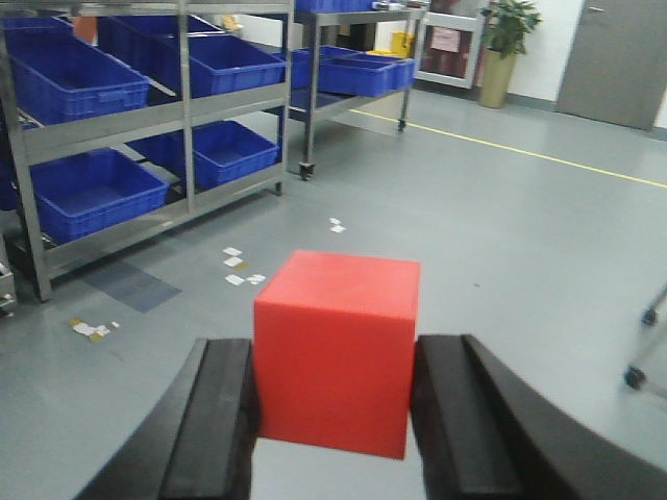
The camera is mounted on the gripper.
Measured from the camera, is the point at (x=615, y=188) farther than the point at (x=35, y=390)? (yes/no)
yes

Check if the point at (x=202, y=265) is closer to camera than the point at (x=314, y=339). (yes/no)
no

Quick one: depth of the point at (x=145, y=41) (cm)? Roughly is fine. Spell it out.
two hundred sixteen centimetres

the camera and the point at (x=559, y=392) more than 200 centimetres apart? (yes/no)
no

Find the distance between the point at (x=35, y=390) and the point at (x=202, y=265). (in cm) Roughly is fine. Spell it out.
seventy-three centimetres

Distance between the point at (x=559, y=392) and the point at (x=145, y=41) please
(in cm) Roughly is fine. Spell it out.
two hundred two centimetres

